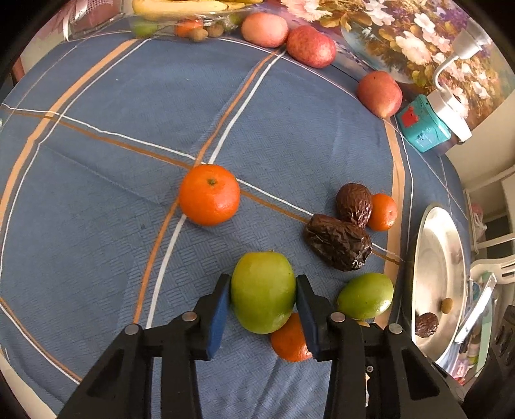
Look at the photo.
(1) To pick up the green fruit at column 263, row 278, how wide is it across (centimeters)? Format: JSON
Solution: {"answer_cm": 3.6}
